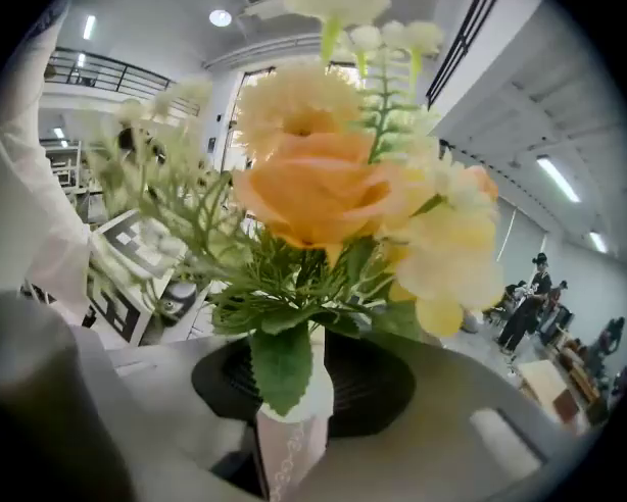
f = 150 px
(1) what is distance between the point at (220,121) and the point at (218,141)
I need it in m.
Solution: Around 0.47 metres.
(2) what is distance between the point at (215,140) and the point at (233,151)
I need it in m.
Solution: Around 0.51 metres.
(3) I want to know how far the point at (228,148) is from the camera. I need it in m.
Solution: Around 2.86 metres.
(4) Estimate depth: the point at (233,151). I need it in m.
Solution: Around 2.88 metres.
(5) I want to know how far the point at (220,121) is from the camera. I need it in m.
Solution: Around 2.52 metres.
